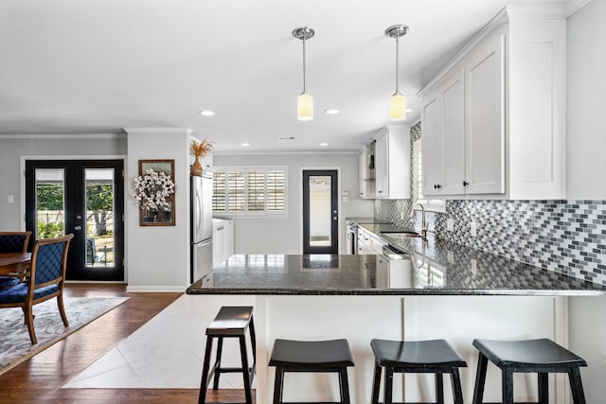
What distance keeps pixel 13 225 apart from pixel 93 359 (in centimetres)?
373

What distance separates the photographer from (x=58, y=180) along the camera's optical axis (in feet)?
17.6

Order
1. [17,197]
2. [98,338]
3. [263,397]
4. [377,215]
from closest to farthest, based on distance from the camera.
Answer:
[263,397]
[98,338]
[17,197]
[377,215]

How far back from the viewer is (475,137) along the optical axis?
2.12 meters

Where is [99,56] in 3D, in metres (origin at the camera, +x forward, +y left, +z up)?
(2.45, 1.40, 1.01)

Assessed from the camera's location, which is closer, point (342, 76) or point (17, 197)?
point (342, 76)

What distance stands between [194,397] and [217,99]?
2.58m

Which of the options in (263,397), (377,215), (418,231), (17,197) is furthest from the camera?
(377,215)

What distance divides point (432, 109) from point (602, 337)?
1.83m

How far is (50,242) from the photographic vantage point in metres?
3.32

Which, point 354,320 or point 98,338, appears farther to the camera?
point 98,338

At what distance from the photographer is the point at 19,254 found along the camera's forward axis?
3570 mm

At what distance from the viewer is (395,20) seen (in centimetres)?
198

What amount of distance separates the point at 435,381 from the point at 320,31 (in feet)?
6.74

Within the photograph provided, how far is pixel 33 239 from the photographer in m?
5.29

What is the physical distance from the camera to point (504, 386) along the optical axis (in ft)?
4.84

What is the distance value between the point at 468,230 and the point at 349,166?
4.36 meters

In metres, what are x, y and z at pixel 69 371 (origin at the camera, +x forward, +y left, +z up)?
(2.70, 1.77, -1.29)

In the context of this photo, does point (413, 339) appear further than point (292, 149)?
No

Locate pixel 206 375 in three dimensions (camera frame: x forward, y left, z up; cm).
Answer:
(205, 56, -100)

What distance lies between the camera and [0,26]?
2027 millimetres

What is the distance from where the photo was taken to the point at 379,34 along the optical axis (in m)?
2.14

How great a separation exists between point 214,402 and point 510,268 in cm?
198
